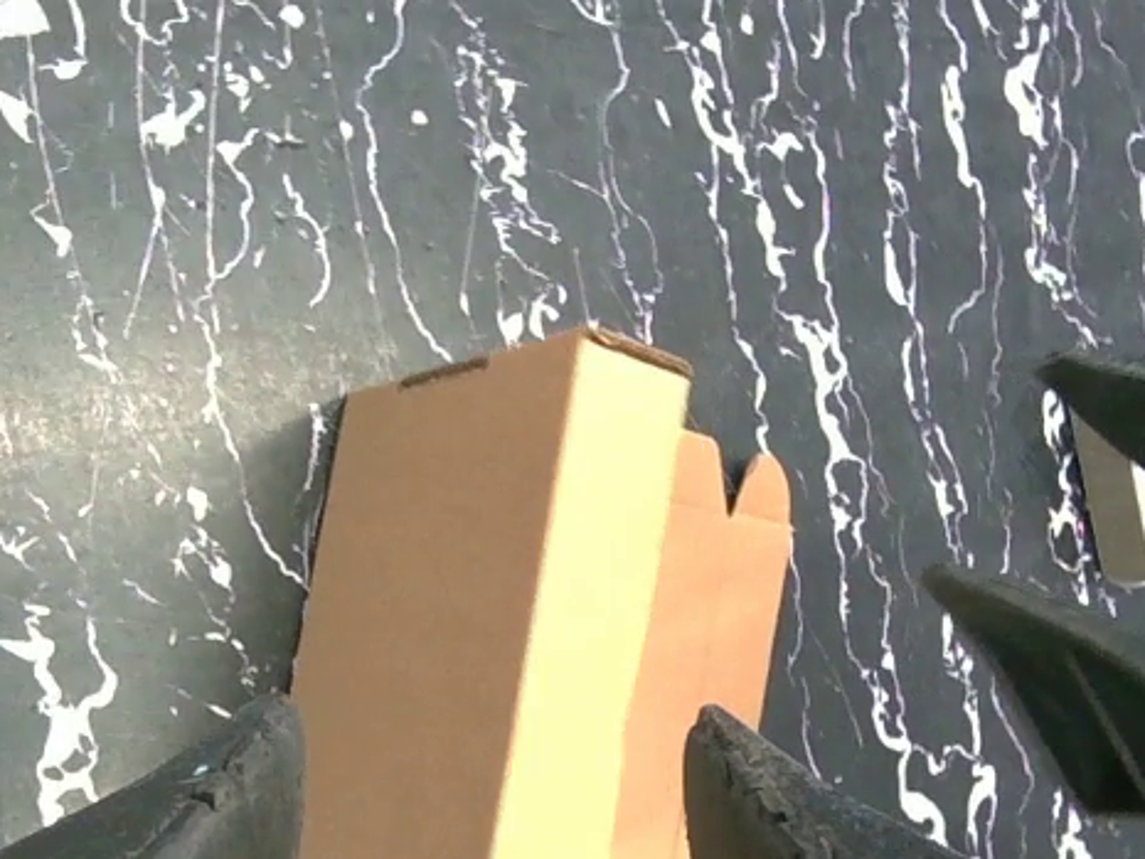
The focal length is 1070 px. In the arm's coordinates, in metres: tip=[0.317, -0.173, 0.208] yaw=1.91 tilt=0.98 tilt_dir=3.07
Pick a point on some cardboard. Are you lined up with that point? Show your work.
Cardboard: pixel (501, 468)
Spot straight below the gripper: (169, 641)
Gap right in the picture ≈ 0.048 m
Gap up in the picture ≈ 0.043 m
Picture right, in the arm's axes = (cos(yaw), sin(yaw)) = (cos(1.91), sin(1.91)) = (-0.333, 0.943)
Picture up, in the arm's axes = (-sin(yaw), cos(yaw)) = (-0.943, -0.333)
Move = gap right × picture right + gap up × picture up = 0.048 × (-0.333, 0.943) + 0.043 × (-0.943, -0.333) = (-0.057, 0.031) m
New position = tip + move = (0.317, -0.173) + (-0.057, 0.031) = (0.260, -0.142) m
Distance to move = √((-0.057)² + 0.031²) = 0.065 m
Lined up (within 0.02 m)? 0.065 ≥ 0.02, so no
